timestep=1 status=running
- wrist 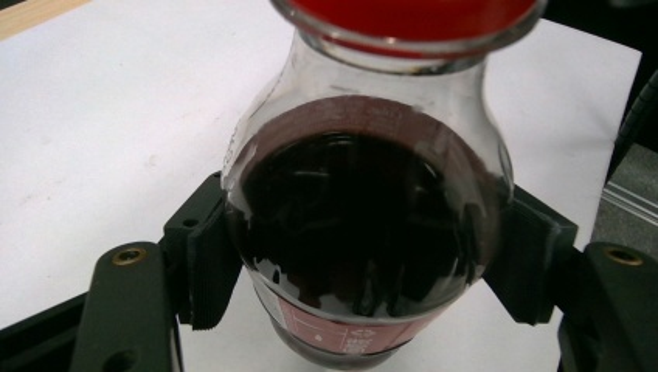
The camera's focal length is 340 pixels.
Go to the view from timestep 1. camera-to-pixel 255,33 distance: 32.4 centimeters.
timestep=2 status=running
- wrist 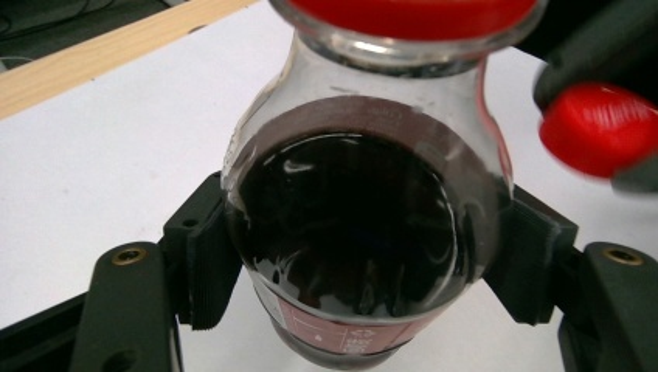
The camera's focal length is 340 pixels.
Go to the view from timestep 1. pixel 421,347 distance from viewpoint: 17.6 centimeters.
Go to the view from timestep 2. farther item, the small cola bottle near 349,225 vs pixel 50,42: Pixel 50,42.
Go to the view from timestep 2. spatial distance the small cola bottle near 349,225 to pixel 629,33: 9.4 centimeters.
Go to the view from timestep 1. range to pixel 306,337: 9.2 centimeters.
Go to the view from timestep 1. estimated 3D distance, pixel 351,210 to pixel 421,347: 14.4 centimeters.
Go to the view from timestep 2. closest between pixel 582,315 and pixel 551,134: Pixel 582,315.
